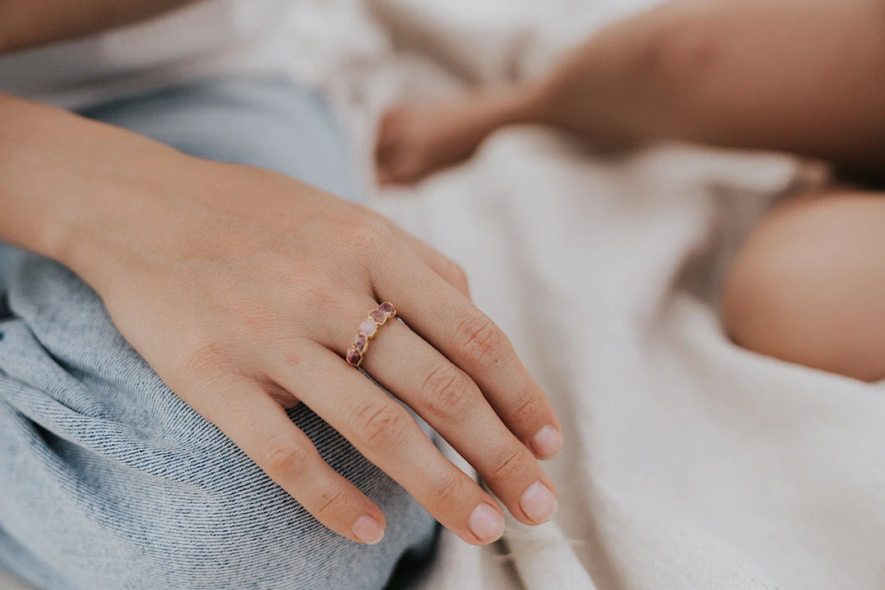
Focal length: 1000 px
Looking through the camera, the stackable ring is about 264 millimeters away.
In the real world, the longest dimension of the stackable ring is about 19 millimeters.
